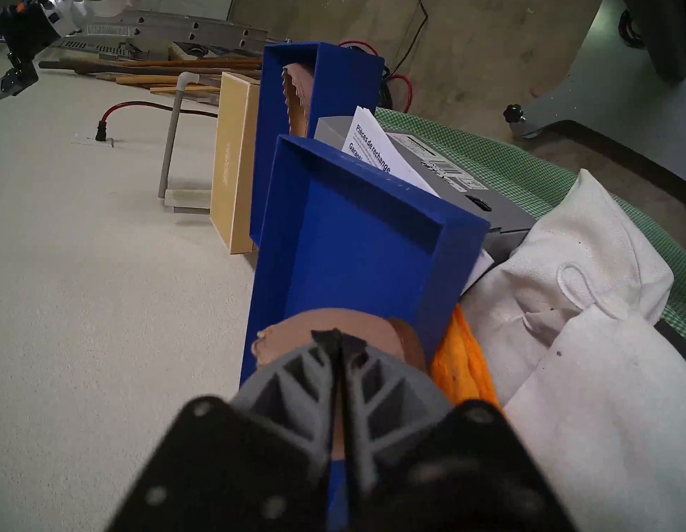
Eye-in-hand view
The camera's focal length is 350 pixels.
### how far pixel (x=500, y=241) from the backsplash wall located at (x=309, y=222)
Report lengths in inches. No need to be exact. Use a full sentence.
No backsplash wall in view, so I can't say.

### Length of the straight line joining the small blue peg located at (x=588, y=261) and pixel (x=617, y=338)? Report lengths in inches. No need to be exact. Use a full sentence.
There isn't a small blue peg in this view.

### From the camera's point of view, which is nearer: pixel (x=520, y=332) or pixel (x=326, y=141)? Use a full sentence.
Of pixel (x=520, y=332) and pixel (x=326, y=141), the shallower in depth is pixel (x=520, y=332).

